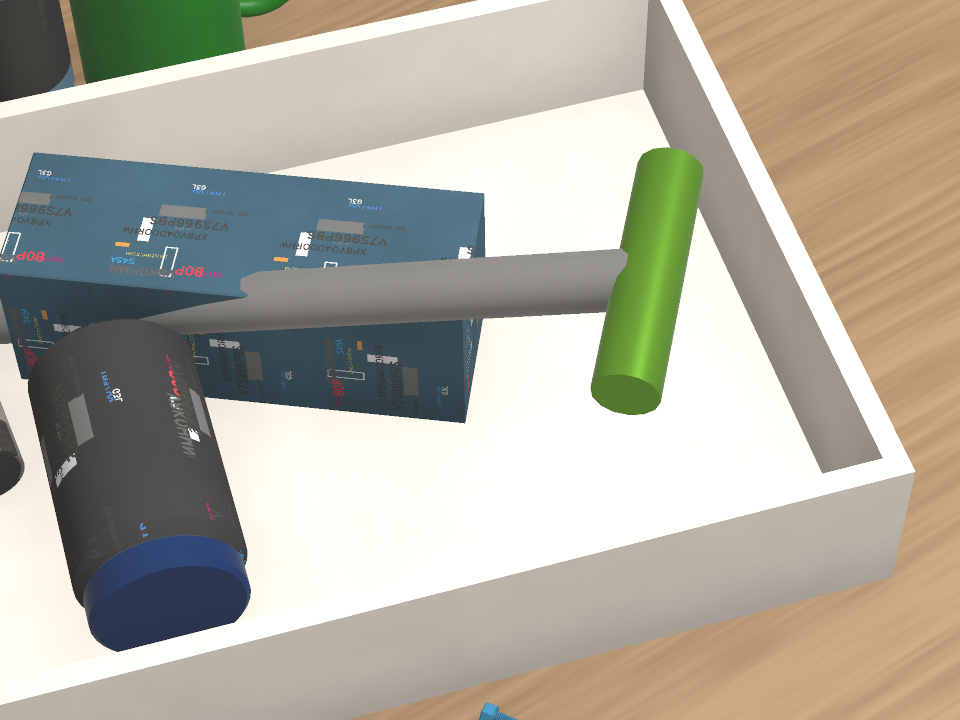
What's the depth to the jar at x=138, y=484?
Options: 37.4 inches | 62.6 inches
37.4 inches

How far away from the viewer does pixel x=136, y=438 sit?
Options: 60.9 inches | 38.0 inches
38.0 inches

depth of the box at x=222, y=236
Options: 110.4 inches | 40.3 inches | 182.7 inches | 66.7 inches
40.3 inches

what is distance of the hammer at x=507, y=289 to the camera
Options: 162.9 inches | 78.4 inches | 37.7 inches
37.7 inches

